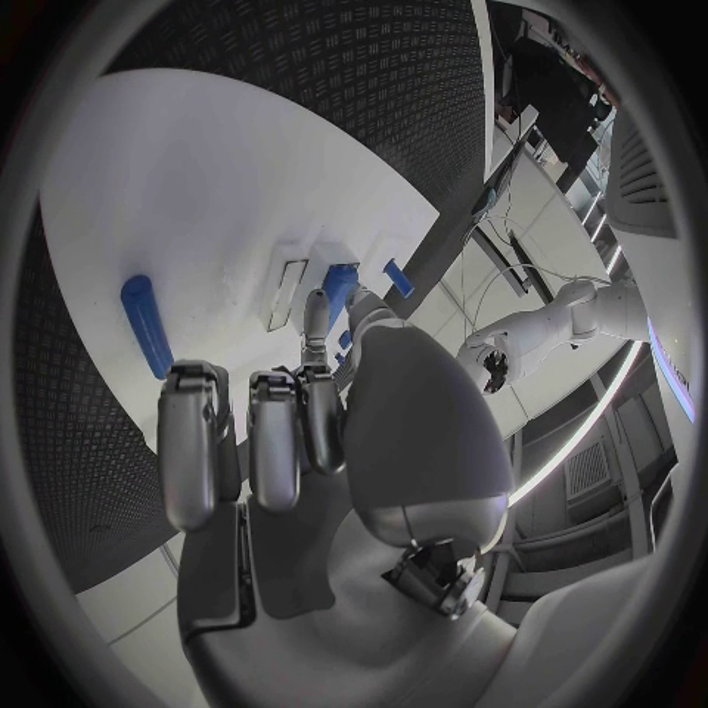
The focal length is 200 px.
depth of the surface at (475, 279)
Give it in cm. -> 115.6
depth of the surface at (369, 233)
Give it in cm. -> 17.6
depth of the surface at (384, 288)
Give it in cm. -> 32.7
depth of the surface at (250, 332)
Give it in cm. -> 14.6
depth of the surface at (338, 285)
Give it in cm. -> 14.3
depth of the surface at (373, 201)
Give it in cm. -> 14.6
